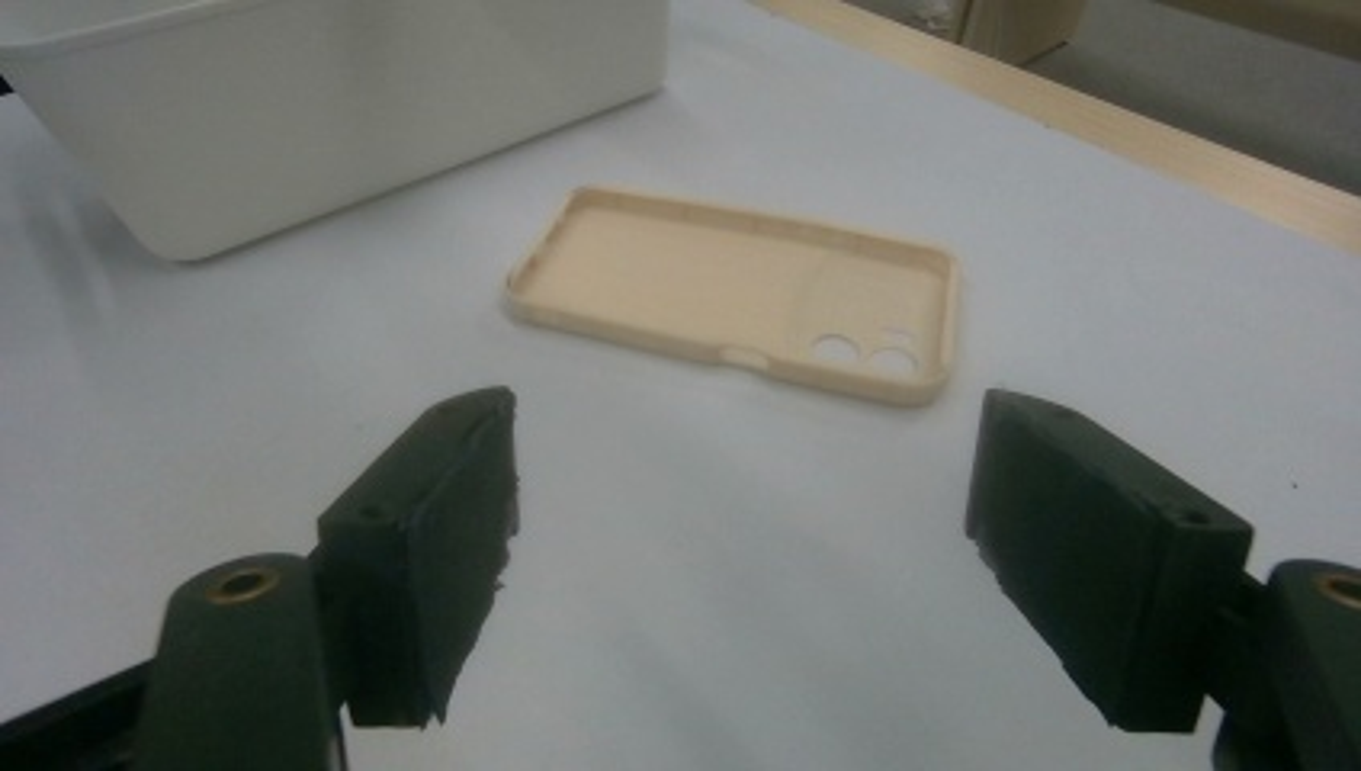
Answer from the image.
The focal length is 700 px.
If someone accidentally deleted half the image and the part of the white bin at (242, 114) survived, which half went, right or left?
Right.
From the point of view of a person staring straight into this camera, is the white bin at (242, 114) toward their right or left?
Right.
